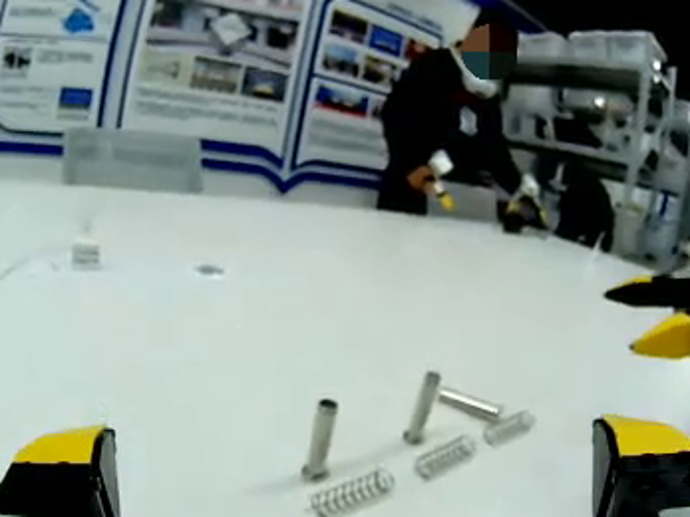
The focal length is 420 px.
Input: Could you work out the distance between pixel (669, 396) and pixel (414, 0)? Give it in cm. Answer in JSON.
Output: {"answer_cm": 273}
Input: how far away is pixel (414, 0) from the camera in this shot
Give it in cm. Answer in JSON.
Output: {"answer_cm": 238}
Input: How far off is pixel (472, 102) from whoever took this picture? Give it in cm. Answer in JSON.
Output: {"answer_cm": 152}
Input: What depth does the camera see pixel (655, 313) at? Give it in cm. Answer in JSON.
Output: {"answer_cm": 74}
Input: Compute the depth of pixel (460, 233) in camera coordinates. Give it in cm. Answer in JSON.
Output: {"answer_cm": 123}
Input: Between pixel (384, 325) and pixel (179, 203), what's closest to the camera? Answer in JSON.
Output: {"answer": "pixel (384, 325)"}
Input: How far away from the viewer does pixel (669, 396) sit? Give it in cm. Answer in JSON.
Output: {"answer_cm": 38}
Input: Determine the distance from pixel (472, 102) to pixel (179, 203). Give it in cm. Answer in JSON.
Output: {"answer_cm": 117}
